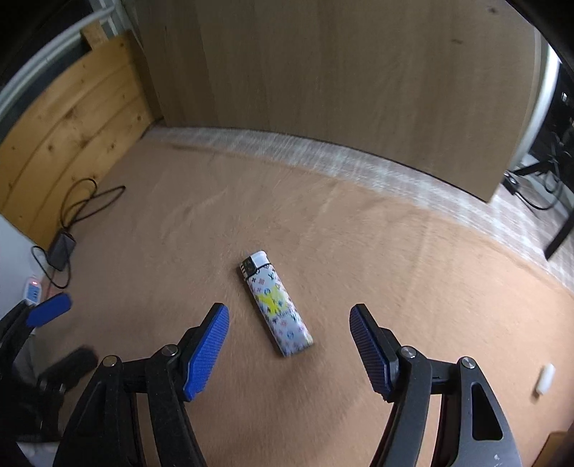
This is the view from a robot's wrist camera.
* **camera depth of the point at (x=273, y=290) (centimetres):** 16.0
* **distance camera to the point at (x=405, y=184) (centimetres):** 19.8
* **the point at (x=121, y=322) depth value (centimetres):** 17.9
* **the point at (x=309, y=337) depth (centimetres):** 14.2
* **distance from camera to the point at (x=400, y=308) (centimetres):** 14.6
